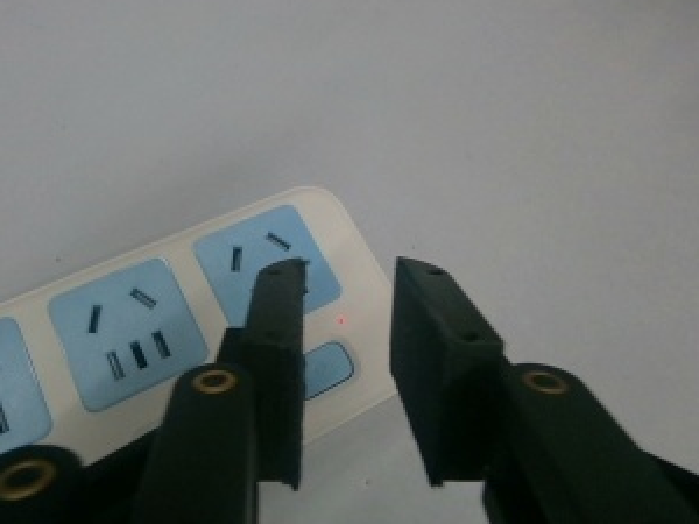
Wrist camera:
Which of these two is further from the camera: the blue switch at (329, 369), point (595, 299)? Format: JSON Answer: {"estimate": "point (595, 299)"}
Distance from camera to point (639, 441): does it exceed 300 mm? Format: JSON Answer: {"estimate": false}
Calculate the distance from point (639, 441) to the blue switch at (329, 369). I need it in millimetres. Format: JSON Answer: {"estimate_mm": 122}
